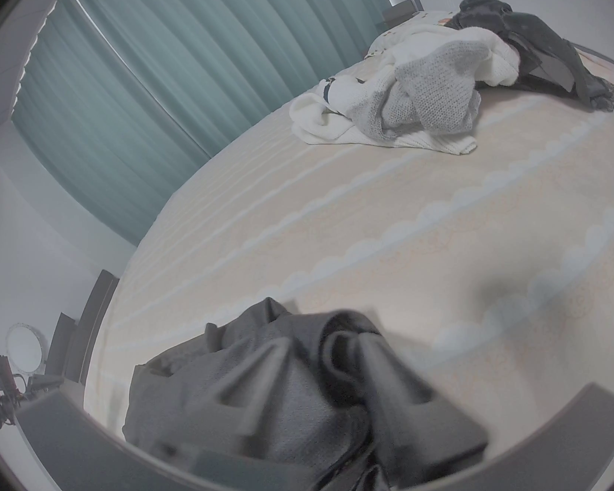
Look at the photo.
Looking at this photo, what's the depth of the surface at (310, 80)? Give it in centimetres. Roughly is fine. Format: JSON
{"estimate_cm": 103}

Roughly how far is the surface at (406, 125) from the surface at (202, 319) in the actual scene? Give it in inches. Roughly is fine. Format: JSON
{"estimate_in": 11}

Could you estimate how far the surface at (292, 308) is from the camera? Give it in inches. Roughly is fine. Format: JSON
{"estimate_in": 5}

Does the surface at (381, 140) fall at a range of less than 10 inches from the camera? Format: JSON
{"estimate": true}

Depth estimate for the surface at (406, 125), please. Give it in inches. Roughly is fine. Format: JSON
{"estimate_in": 6}

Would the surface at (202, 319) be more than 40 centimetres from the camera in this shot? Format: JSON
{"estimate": false}

